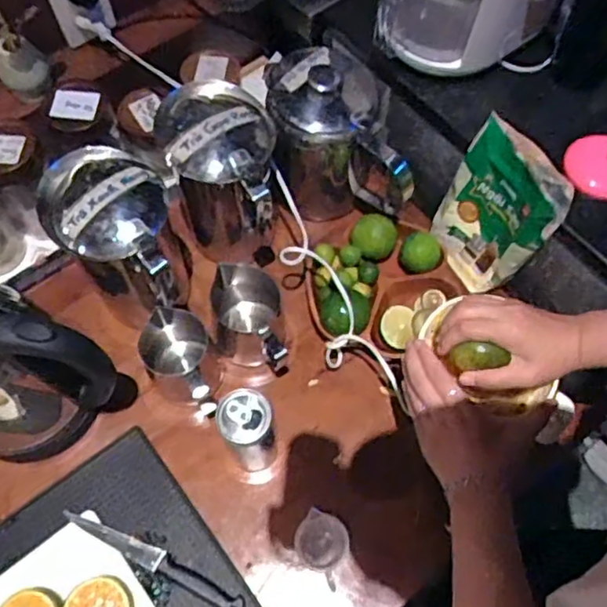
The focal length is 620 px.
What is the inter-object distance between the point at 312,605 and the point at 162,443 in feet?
0.792

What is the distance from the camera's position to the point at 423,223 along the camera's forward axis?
840mm

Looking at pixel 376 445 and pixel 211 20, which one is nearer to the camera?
pixel 376 445

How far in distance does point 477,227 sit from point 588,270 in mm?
137

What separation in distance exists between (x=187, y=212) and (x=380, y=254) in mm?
255

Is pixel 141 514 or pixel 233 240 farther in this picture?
pixel 233 240

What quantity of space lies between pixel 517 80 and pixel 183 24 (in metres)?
0.429

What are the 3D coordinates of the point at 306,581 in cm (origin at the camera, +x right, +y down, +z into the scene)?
(0.3, 29.6, 65.8)

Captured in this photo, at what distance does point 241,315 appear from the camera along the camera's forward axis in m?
0.779

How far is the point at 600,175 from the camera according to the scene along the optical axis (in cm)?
70.5

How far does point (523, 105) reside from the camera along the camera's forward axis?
79.0cm

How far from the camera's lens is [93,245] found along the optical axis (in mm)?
593

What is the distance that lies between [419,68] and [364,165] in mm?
131

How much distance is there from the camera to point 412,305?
769mm

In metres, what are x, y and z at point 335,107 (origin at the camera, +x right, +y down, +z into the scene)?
(0.036, -0.224, 0.703)

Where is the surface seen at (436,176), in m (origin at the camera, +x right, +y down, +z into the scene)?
(0.176, -0.168, 0.816)

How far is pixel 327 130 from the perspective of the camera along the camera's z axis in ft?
2.275

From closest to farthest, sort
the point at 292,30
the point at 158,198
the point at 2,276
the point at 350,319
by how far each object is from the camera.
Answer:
the point at 158,198, the point at 350,319, the point at 2,276, the point at 292,30

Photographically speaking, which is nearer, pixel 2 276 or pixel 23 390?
pixel 23 390

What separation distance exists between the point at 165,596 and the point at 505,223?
55.4 cm

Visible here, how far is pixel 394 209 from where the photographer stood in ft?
2.622

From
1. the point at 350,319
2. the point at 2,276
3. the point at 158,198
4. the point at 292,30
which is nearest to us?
the point at 158,198

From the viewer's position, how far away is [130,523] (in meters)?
0.668
